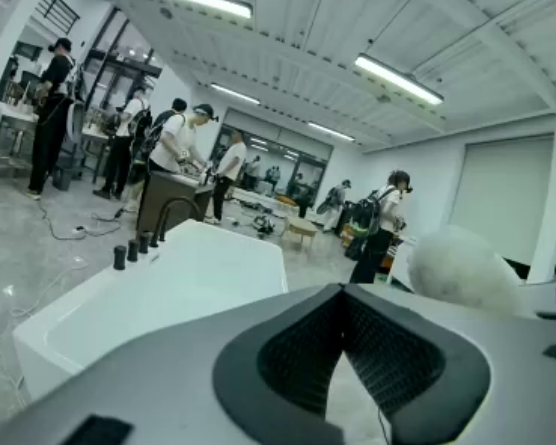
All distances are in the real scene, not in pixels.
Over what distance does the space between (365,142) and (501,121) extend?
3.05 meters

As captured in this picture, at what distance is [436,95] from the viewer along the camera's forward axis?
6.102 feet

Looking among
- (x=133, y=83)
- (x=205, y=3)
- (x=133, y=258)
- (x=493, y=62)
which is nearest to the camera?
(x=133, y=258)

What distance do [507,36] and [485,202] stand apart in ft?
7.31

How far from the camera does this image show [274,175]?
5.32 metres

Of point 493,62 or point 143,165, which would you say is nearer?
point 493,62

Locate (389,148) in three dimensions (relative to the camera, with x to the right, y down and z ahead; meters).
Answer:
(2.636, -1.736, 4.778)

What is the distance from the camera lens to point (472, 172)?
8.470 ft

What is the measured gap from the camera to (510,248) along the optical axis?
1.89m

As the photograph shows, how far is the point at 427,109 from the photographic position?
8.993 ft

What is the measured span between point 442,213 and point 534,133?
6.028ft

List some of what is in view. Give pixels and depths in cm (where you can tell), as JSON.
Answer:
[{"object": "tub", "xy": [158, 290], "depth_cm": 121.3}, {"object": "duster", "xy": [466, 272]}]

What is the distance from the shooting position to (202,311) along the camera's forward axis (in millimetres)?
1533

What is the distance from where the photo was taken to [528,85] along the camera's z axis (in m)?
1.17

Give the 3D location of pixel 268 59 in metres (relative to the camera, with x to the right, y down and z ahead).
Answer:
(-0.278, -2.649, 3.220)

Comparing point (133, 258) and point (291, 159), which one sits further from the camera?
point (291, 159)

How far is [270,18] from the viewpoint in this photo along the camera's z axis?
2124 mm

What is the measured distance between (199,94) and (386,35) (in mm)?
4642
